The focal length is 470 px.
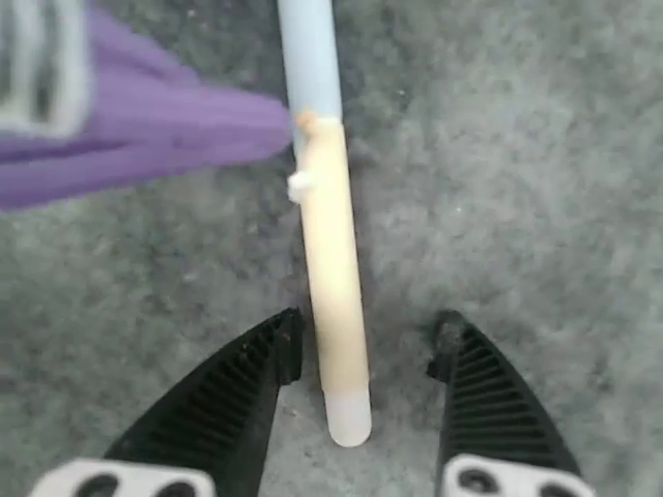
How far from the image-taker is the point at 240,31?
0.377ft

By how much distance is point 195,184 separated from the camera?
0.119m

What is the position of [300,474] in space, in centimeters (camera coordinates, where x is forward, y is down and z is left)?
(12.7, 6.1, 1.1)

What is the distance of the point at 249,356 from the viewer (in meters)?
0.107

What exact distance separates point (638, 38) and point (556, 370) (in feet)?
0.277

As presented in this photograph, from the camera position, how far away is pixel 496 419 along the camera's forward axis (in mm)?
88

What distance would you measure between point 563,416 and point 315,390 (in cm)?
6.5

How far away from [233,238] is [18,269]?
5.8 cm

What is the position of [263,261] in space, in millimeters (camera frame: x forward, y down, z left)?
(121, 3, 20)

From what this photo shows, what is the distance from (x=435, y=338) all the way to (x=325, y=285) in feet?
0.107

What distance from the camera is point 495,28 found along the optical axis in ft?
0.371

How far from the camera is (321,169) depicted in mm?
111

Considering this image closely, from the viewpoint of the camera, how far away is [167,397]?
9.2 cm

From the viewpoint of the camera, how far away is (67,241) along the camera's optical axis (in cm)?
12.2

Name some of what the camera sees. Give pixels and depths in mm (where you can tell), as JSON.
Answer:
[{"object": "pen", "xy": [329, 269], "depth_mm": 114}, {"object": "pouch", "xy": [155, 134]}]
